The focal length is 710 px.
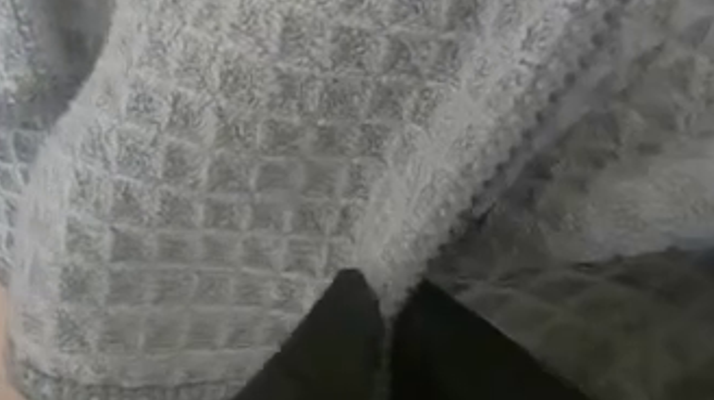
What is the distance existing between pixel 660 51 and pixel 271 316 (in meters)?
0.066

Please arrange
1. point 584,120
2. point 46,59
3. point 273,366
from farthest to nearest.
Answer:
point 46,59, point 584,120, point 273,366

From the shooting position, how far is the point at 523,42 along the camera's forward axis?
3.42 inches

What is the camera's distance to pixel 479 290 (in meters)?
0.105

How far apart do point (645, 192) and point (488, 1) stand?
3.1 cm

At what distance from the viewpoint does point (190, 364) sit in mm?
113

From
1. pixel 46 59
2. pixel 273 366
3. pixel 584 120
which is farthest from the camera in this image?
pixel 46 59

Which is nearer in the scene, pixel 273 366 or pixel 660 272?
pixel 273 366

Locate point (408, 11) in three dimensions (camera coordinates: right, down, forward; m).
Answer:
(0.006, -0.024, 0.089)

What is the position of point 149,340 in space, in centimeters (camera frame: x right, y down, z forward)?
(-3.3, 2.2, 11.0)

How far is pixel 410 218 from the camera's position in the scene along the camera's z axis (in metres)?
0.096

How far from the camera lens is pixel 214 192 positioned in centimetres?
10.2

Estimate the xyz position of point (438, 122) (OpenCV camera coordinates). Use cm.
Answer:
(1.1, -1.0, 9.4)

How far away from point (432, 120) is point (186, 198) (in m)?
0.037

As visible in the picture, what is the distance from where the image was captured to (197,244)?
10.5 cm

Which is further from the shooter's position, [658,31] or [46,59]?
[46,59]

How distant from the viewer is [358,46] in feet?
0.300

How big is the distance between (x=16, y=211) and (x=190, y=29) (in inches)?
2.62

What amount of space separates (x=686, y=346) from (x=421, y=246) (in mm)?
40

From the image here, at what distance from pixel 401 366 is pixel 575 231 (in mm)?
31

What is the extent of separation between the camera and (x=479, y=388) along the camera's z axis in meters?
0.069

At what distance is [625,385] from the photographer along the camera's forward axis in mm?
106

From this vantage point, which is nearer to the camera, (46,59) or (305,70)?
(305,70)
